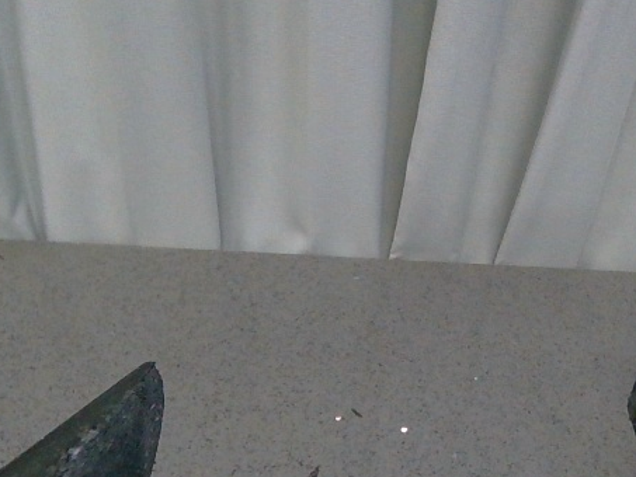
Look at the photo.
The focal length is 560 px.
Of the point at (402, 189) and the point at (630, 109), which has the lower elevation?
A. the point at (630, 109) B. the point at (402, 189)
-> B. the point at (402, 189)
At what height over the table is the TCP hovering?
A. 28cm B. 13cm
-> A. 28cm
